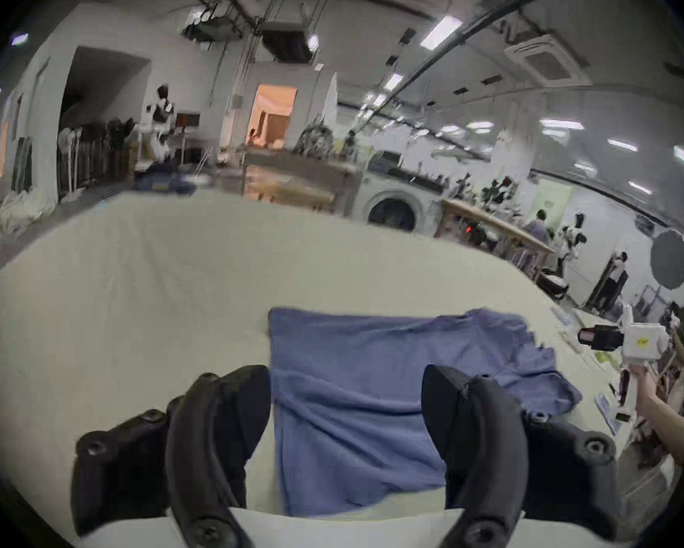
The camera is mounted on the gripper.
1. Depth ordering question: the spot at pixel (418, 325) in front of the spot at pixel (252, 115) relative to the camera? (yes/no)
Yes
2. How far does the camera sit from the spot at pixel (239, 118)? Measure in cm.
Its depth is about 473.8 centimeters.
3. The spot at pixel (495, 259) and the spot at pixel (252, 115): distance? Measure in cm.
676.2 centimeters
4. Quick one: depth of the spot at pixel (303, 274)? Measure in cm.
48.1 centimeters or so.
